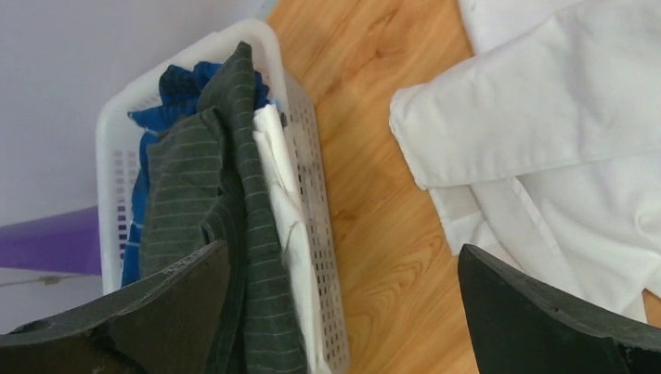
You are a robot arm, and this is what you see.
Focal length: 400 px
**What is the distance between the camera and the surface at x=245, y=340? A rough figure will do. Spell it out.**
Twenty-eight centimetres

**If I'm looking through this camera, how far away is the surface at x=445, y=97? A rough figure will do. Spell it out.**
Thirty-one centimetres

**Are the camera and the surface at x=156, y=156 separated by more than 80 centimetres? (yes/no)**
No

**Estimate the camera's range to the surface at x=373, y=1. A rough figure will do. Spell it out.**
Forty centimetres

**Estimate depth: the surface at x=325, y=148. A rough figure will do. Spell it out.**
Forty-one centimetres

**Given the surface at x=537, y=131 and the surface at x=440, y=10, return the one closer to the camera.**
The surface at x=537, y=131

